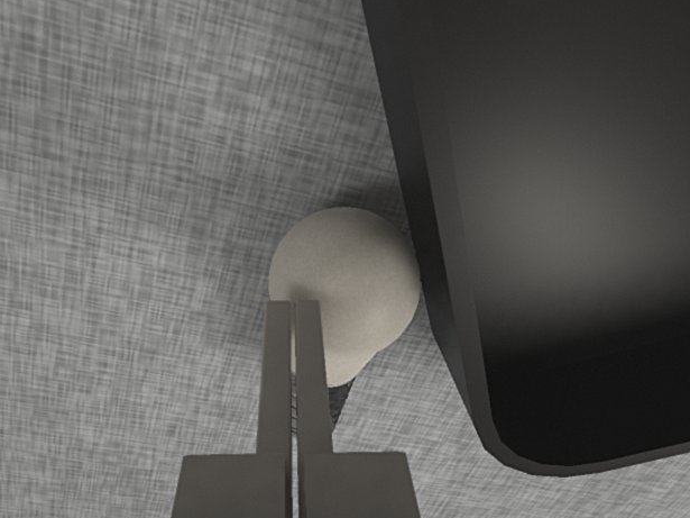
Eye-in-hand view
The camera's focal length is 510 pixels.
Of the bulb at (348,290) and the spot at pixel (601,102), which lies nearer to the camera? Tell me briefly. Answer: The bulb at (348,290) is nearer.
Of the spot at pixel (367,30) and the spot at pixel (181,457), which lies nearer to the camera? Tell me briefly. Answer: The spot at pixel (367,30) is nearer.
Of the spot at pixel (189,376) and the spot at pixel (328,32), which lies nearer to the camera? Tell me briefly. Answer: The spot at pixel (328,32) is nearer.
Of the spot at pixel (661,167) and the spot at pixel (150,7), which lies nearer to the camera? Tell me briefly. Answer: The spot at pixel (150,7) is nearer.
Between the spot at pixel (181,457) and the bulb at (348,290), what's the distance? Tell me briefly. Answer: It comes to 5.2 inches.
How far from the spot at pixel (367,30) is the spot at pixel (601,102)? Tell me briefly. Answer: Somewhere around 2.8 inches.
